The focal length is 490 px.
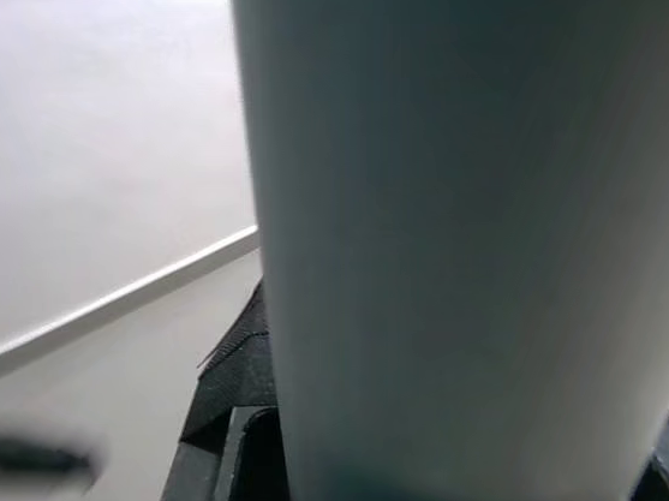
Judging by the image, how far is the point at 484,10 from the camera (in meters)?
0.04

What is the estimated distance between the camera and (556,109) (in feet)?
0.13

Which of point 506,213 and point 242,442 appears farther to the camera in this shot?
point 242,442

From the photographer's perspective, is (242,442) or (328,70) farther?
(242,442)

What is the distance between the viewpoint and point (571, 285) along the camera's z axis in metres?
0.05

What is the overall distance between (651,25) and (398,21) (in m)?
0.02

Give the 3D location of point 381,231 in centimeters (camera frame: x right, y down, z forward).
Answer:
(0.5, -0.2, 4.6)

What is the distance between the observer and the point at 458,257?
45 millimetres

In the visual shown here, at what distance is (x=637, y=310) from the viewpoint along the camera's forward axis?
0.05m

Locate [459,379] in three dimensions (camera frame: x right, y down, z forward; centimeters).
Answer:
(1.3, 1.4, 5.2)

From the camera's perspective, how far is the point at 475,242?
0.145 ft

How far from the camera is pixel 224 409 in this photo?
66mm

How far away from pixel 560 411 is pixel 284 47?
4.8 centimetres

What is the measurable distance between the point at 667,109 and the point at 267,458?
61mm

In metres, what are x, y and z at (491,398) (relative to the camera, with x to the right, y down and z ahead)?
(0.017, 0.016, 0.053)

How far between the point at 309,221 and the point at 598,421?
4.0cm

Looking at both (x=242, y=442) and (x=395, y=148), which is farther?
(x=242, y=442)

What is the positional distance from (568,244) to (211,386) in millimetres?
50

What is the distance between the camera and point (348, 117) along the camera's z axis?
4.3 cm

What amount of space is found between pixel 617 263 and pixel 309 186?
31 millimetres

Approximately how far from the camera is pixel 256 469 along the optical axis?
0.07 m
